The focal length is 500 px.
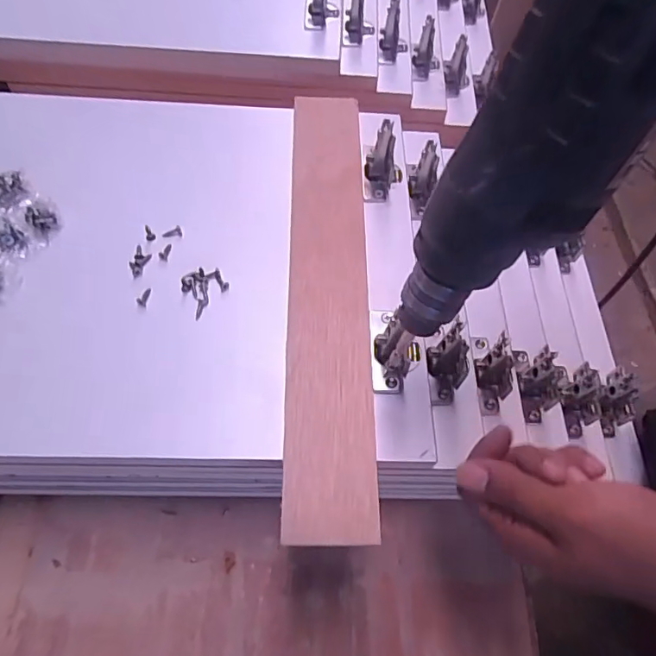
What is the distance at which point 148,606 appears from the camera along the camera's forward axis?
382mm

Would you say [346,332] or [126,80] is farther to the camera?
[126,80]

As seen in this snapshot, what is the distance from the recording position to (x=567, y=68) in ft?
0.562

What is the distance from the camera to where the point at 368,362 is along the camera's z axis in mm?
354

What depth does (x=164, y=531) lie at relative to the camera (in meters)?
0.406

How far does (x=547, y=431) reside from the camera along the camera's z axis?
1.314ft

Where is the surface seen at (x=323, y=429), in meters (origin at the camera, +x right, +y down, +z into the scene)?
(-0.003, 0.066, 0.326)

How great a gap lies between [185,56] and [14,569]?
495 mm

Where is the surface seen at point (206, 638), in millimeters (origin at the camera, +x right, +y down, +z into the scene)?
(-90, 231, 374)

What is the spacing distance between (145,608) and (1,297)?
25.5 centimetres

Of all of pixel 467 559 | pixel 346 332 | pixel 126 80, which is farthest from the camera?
pixel 126 80

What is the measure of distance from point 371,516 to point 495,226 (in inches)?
7.38

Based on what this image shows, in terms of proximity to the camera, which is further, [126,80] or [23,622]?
[126,80]

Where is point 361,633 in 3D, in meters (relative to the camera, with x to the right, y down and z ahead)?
(0.025, 0.231, 0.380)

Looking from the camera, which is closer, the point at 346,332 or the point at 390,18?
the point at 346,332

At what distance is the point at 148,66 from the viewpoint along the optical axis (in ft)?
1.758

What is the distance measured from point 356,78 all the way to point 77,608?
549 mm

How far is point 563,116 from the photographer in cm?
17.9

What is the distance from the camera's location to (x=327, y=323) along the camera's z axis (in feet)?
1.194

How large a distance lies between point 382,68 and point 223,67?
0.580 ft

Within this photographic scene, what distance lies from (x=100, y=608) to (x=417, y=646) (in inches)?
9.44

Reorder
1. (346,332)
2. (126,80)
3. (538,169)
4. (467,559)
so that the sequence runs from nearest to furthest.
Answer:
(538,169), (346,332), (467,559), (126,80)

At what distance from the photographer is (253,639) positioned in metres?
0.375
